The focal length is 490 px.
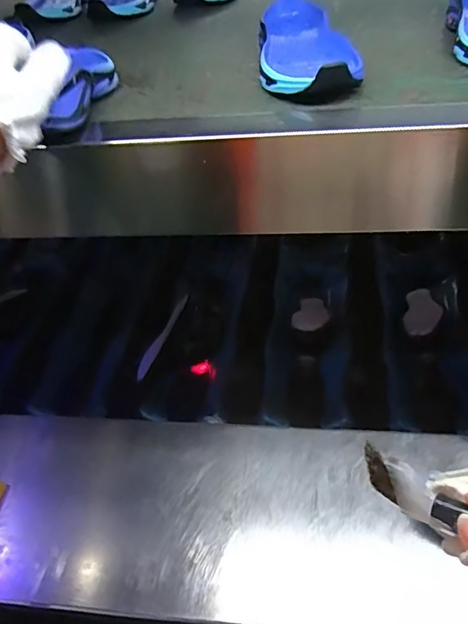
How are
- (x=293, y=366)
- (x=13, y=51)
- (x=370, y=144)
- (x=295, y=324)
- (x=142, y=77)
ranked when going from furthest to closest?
(x=293, y=366)
(x=295, y=324)
(x=370, y=144)
(x=142, y=77)
(x=13, y=51)

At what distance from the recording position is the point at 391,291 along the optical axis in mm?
892

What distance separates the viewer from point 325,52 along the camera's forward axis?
45.8 centimetres

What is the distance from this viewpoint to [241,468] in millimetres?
649

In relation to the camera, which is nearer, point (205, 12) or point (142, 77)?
point (142, 77)

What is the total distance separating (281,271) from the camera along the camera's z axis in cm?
97.0

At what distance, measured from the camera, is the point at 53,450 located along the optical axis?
2.346 feet

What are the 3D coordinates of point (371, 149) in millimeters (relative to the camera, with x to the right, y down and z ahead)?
(169, -200, 594)

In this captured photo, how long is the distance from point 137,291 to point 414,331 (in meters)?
0.55

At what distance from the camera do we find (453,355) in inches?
31.54

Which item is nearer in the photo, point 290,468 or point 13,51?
point 13,51

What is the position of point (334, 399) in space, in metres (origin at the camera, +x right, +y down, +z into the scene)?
(0.157, 0.136, 0.764)

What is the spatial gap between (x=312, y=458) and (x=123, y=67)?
528mm

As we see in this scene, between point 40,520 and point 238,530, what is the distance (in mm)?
256

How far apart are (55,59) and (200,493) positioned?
501 mm

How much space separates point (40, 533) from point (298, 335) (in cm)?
48.7

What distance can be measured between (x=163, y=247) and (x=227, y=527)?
622mm

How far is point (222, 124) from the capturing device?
1.379 ft

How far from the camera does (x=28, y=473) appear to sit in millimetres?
690

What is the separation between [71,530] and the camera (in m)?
0.63

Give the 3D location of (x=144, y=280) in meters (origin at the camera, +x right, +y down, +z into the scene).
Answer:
(-0.183, -0.065, 1.026)

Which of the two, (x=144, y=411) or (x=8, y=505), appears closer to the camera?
(x=8, y=505)

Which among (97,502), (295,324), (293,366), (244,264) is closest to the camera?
(97,502)
